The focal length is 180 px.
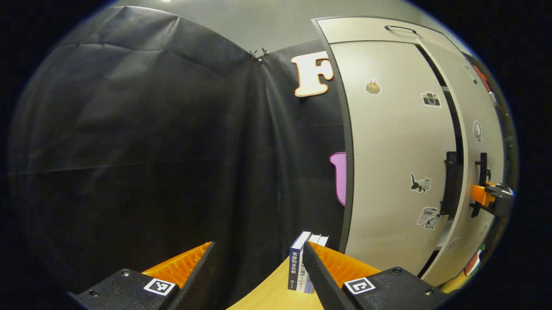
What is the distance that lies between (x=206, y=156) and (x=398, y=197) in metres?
0.540

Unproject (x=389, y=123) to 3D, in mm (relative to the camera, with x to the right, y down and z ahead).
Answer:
(231, -78, 291)

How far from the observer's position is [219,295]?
47.8 centimetres

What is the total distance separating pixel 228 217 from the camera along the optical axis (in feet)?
1.949

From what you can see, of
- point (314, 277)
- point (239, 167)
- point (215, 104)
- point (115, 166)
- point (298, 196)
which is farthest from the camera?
point (298, 196)

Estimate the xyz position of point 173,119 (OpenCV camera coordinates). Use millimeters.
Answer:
(-273, -118, 398)

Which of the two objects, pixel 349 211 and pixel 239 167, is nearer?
pixel 349 211

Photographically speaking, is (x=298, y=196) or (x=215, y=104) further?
(x=298, y=196)

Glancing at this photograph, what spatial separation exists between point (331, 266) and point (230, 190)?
57.1 cm

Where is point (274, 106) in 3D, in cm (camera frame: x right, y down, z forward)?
(-0.3, -31.1, 92.9)

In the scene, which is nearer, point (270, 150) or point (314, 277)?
point (314, 277)

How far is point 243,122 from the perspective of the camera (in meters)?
0.721

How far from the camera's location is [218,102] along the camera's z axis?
57.2 cm

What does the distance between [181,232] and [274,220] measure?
59.7 centimetres

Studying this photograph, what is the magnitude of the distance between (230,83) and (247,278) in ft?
3.515

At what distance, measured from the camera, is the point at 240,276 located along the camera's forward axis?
2.056 ft

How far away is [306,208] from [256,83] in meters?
0.815

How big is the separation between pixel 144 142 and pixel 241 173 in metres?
0.429

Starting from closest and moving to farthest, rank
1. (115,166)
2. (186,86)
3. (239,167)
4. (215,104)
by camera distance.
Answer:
(115,166), (186,86), (215,104), (239,167)

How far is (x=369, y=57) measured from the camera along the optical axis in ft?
0.971

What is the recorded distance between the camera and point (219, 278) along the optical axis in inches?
19.79

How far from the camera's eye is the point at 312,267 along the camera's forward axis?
10.3 cm

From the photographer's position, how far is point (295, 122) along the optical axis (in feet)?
2.882
